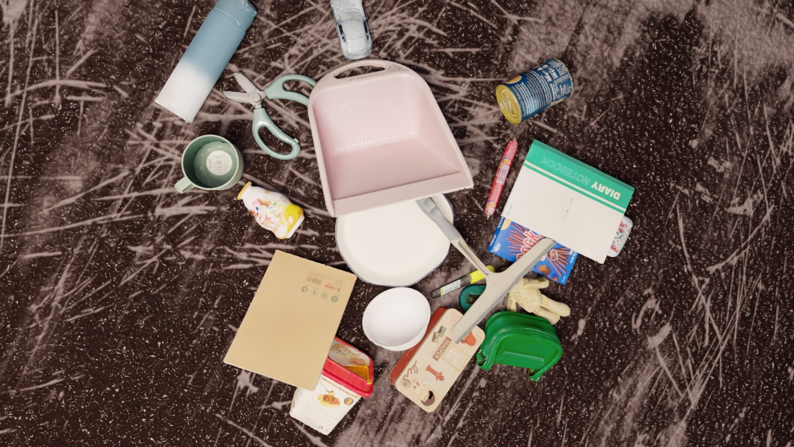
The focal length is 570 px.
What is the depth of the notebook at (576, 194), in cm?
100.4
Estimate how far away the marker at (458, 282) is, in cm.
102.3
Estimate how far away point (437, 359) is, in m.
0.958
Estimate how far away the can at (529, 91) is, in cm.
99.1
